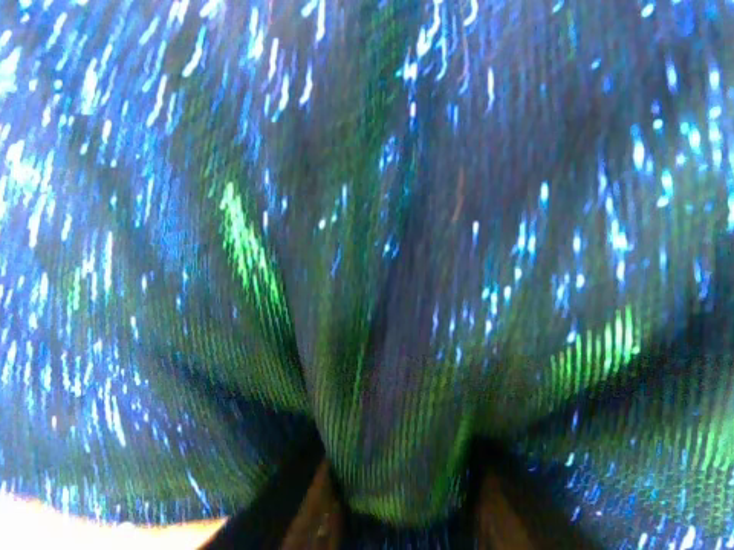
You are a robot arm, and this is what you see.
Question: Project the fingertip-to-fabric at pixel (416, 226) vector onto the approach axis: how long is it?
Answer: 0.3 inches.

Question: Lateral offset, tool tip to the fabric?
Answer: 0.1 inches right.

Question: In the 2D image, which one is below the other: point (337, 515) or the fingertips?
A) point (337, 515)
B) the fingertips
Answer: A

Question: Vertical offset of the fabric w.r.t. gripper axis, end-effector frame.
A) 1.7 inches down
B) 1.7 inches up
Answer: B

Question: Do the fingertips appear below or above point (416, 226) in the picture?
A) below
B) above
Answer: A

